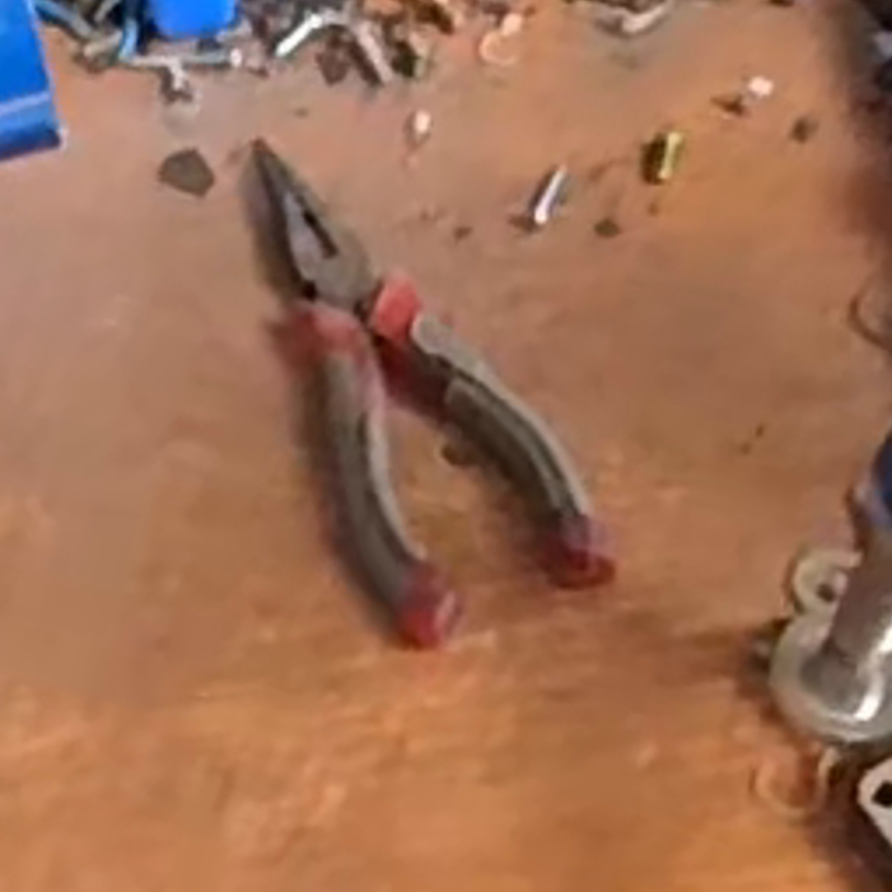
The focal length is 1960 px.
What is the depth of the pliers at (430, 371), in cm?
48.3
